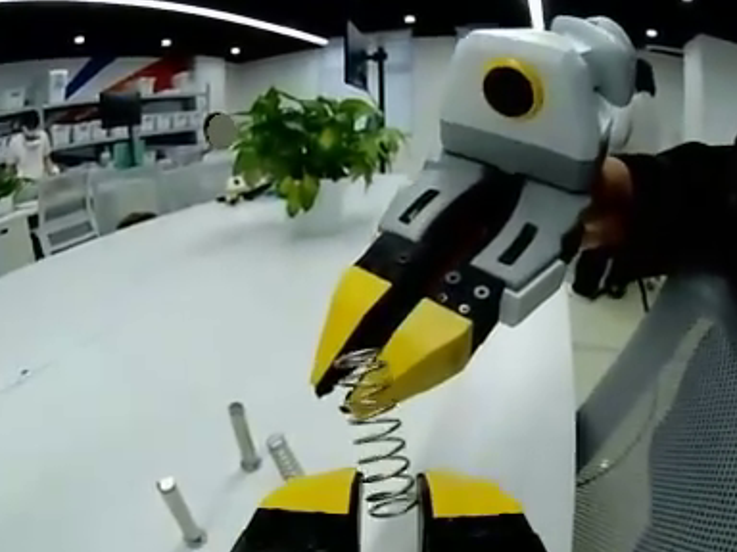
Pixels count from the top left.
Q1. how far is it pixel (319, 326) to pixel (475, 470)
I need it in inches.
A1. 10.9 in

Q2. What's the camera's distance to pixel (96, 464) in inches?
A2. 10.0 in

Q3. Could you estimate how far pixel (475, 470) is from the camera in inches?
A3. 10.5 in

